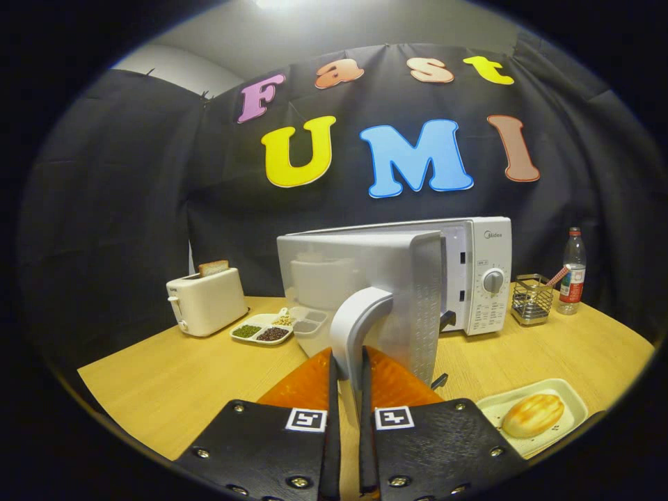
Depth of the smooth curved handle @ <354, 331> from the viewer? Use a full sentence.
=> Judging by eye, the smooth curved handle @ <354, 331> is 10.9cm from the camera.
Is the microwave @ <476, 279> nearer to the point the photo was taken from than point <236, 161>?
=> yes
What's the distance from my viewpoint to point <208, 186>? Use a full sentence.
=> The range from the camera to point <208, 186> is 84.4cm.
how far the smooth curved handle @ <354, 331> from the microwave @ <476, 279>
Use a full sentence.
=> The distance separating the smooth curved handle @ <354, 331> and the microwave @ <476, 279> is roughly 28.5cm.
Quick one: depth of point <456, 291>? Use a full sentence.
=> From the viewpoint of this photo, point <456, 291> is 33.1cm away.
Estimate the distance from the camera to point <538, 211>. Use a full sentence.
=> From where the picture was taken, point <538, 211> is about 49.2cm away.
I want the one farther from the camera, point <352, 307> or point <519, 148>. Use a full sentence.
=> Measured from the camera, the farther of point <352, 307> and point <519, 148> is point <519, 148>.
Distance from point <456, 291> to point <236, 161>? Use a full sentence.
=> As the crow flies, point <236, 161> to point <456, 291> is 91.7cm.
